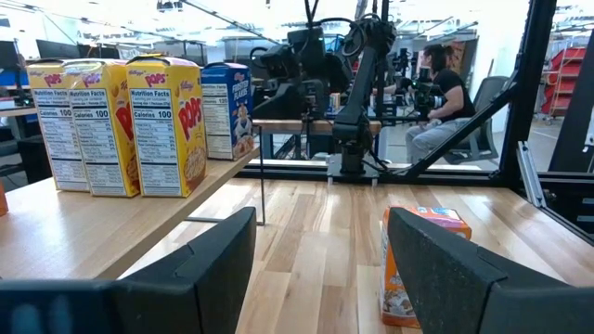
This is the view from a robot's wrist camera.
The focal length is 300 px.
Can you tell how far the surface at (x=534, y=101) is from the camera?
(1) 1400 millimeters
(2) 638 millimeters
(2)
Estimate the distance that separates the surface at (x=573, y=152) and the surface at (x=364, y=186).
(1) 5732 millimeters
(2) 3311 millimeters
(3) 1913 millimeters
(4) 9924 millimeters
(2)
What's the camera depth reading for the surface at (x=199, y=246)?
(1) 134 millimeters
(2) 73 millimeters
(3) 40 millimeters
(2)
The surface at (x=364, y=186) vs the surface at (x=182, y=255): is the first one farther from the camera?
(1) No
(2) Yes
(2)
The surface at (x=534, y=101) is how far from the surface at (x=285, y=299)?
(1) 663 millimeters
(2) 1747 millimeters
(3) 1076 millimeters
(1)
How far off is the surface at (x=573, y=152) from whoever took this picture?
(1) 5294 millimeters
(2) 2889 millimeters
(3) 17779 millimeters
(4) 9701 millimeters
(2)
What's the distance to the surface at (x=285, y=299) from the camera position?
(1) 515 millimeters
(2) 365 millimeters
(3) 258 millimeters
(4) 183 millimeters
(2)
